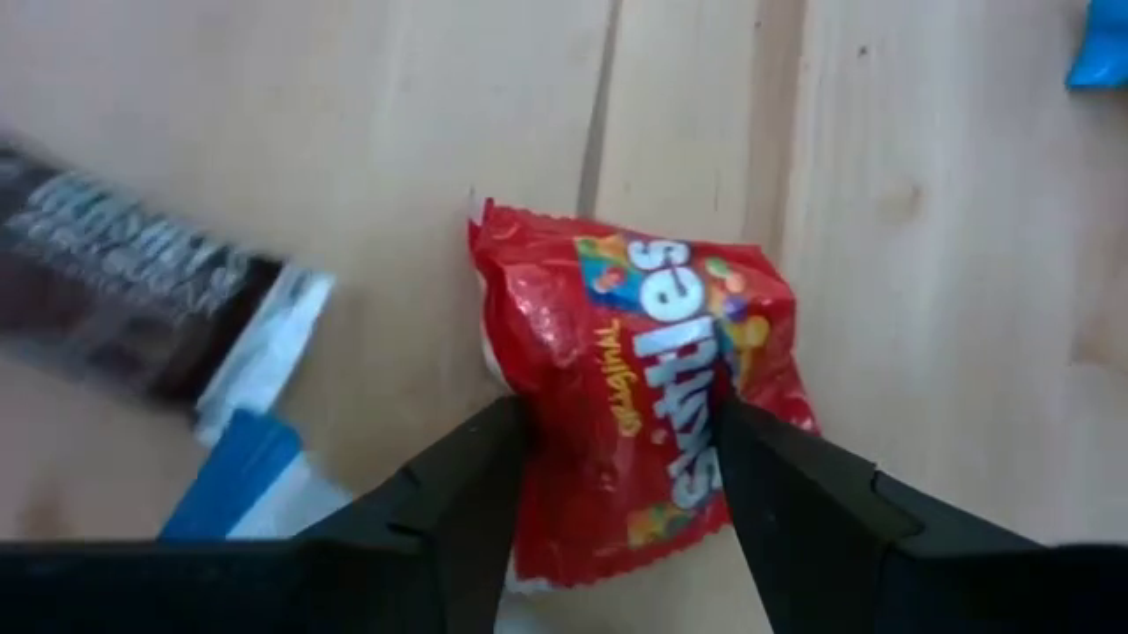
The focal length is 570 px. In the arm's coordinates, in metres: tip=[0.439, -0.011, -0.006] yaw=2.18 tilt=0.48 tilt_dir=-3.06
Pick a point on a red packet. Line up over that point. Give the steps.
Red packet: pixel (640, 323)
Spot straight below the gripper: (621, 421)
Offset right in the image ≈ -0.003 m
Offset up in the image ≈ 0.018 m
Image right, in the arm's axes = (cos(yaw), sin(yaw)) = (cos(2.18), sin(2.18)) = (-0.572, 0.820)
Image up, in the arm's axes = (-sin(yaw), cos(yaw)) = (-0.820, -0.572)
Move = offset right × image right + offset up × image up = -0.003 × (-0.572, 0.820) + 0.018 × (-0.820, -0.572) = (-0.013, -0.013) m
Goal = tip + move = (0.439, -0.011) + (-0.013, -0.013) = (0.426, -0.024) m
Distance to move = √((-0.013)² + (-0.013)²) = 0.018 m
Already lined up (within 0.02 m)? 0.018 < 0.02, so yes
